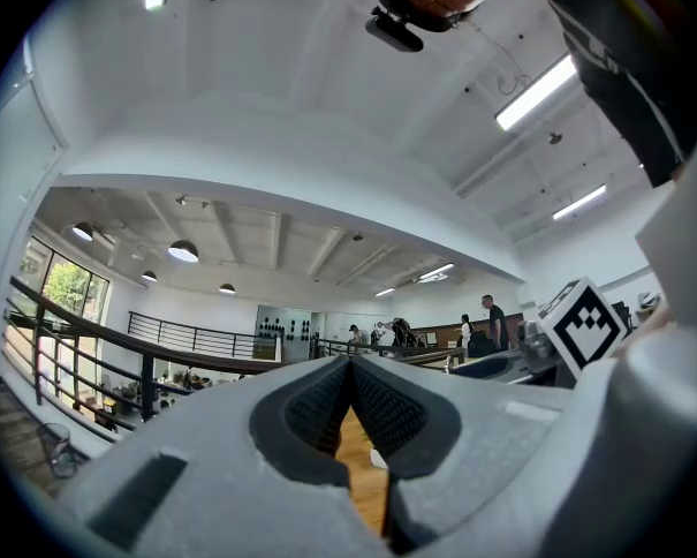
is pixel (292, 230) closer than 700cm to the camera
yes
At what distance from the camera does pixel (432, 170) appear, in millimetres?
Seen from the camera, pixel (432, 170) lies at a depth of 2492mm.
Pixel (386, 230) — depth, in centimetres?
The depth of pixel (386, 230) is 161.4cm.
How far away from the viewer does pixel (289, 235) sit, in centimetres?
Pixel (289, 235) lies at roughly 458.0cm from the camera.
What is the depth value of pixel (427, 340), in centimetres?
Pixel (427, 340) has a depth from the camera of 589.7cm.
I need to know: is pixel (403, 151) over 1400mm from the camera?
yes
